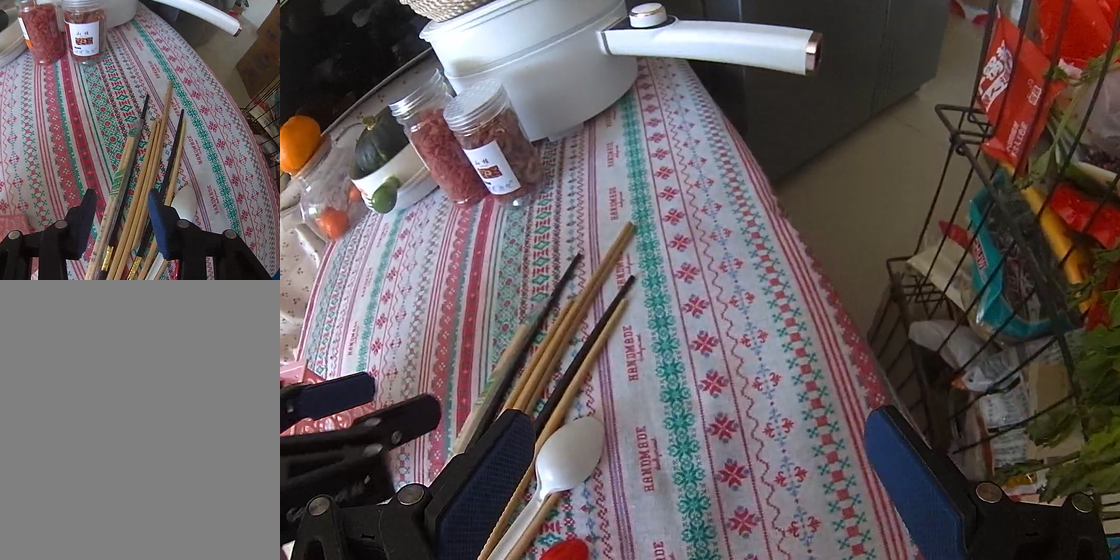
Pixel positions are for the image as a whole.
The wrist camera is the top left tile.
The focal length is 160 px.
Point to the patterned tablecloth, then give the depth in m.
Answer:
(36, 132), 0.181 m

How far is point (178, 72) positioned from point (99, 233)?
0.888 feet

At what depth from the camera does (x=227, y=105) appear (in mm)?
258

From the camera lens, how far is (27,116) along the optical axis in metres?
0.186

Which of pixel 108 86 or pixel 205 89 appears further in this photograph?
pixel 205 89

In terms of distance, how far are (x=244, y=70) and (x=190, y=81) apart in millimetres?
887

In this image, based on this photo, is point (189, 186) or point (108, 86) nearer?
point (189, 186)

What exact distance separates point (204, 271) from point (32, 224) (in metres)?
0.184

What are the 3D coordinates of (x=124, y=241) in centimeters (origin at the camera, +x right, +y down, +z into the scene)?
(-1.4, 10.9, 15.0)

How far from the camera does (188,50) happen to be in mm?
298

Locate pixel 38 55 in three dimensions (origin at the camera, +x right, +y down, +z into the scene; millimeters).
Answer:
(-157, -142, 198)

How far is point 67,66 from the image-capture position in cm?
22.9

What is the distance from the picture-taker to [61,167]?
0.566 ft

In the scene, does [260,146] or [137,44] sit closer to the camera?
[137,44]

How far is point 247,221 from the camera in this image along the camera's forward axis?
0.184 meters

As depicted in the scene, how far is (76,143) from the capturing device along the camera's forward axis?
0.187m

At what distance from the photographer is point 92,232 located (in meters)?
0.153

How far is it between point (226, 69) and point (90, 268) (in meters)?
1.143
